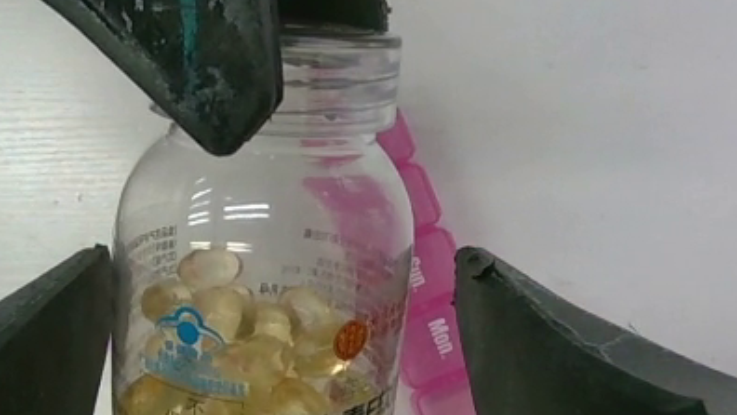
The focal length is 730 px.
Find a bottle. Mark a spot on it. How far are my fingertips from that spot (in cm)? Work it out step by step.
Where the fingertips would meet: at (283, 261), depth ≈ 14.9 cm
Bottle: at (265, 259), depth ≈ 10.6 cm
Ahead = object depth − fingertip depth = 10.6 − 14.9 = -4.3 cm
Right of the fingertips ≈ -0.2 cm
Down from the fingertips ≈ -0.5 cm
Distance = √(ahead² + right² + down²) = √((-4.3)² + (-0.2)² + (-0.5)²) = 4.3 cm
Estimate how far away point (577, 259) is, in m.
0.32
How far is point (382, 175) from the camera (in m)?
0.12
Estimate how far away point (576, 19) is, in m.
0.34
